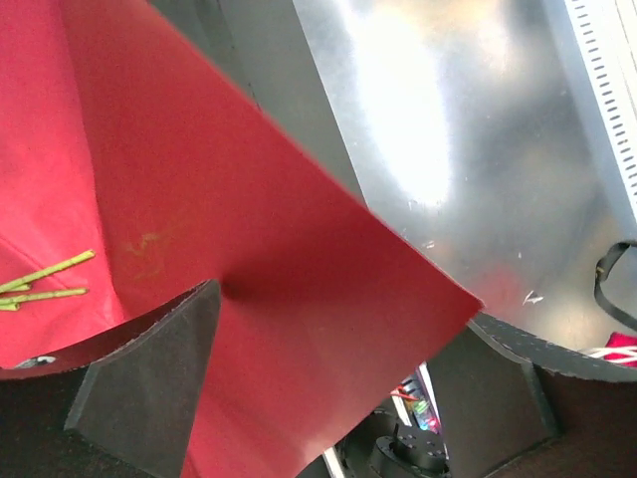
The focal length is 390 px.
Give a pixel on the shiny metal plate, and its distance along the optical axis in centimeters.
(448,130), 41.9 cm
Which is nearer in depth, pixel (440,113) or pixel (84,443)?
pixel (84,443)
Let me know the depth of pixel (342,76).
39.1 cm
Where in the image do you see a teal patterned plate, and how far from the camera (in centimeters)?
teal patterned plate not found
